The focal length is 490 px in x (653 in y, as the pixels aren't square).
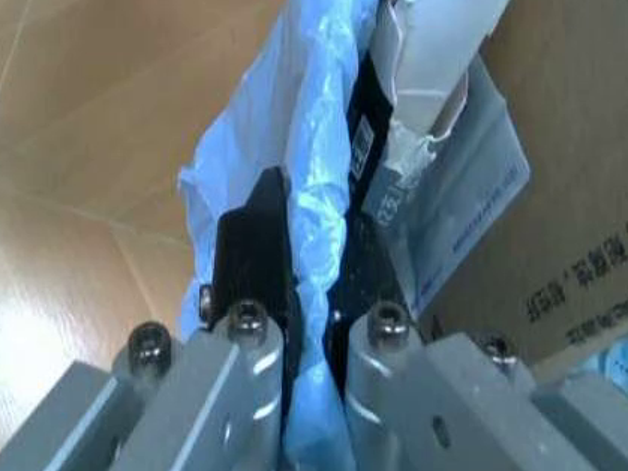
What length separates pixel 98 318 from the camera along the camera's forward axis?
2.138 feet

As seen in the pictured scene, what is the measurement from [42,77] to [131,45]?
0.14m

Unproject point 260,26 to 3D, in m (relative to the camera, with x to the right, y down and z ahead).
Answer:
(-0.097, -0.283, 0.859)

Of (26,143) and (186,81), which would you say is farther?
(186,81)

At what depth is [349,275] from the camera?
103 mm

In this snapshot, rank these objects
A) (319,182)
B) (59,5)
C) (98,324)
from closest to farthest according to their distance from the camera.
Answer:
(319,182) → (98,324) → (59,5)

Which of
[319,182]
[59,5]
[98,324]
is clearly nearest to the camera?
[319,182]

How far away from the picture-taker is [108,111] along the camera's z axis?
725 millimetres

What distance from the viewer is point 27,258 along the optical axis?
0.64 metres

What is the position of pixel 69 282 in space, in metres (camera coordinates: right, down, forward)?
(-0.342, 0.050, 0.649)

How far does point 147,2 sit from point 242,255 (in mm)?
802

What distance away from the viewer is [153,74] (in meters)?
0.77

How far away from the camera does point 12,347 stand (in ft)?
1.98

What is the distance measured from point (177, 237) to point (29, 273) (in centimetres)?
21.0

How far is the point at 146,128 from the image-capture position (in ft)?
2.43

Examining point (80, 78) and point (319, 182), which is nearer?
point (319, 182)

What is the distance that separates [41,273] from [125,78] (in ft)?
0.87

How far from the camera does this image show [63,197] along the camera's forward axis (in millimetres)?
672

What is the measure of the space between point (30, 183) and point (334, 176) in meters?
0.69

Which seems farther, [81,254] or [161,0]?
[161,0]

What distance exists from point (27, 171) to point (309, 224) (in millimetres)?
699

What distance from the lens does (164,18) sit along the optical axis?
0.80m

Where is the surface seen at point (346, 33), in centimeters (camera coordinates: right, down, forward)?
(0.8, -3.9, 12.6)
